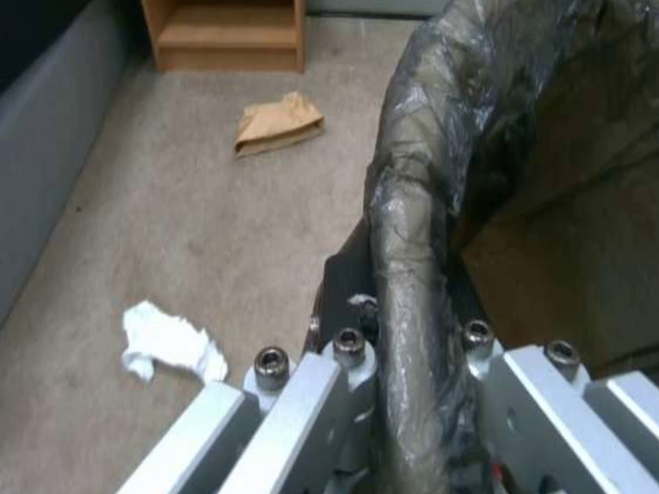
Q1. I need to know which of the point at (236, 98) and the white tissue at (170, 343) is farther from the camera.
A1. the point at (236, 98)

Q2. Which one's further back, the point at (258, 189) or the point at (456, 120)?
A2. the point at (258, 189)

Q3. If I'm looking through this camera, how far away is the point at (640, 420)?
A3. 3.0 inches

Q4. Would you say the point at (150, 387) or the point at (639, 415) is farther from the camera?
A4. the point at (150, 387)

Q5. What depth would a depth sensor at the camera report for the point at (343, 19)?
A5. 48.5 inches

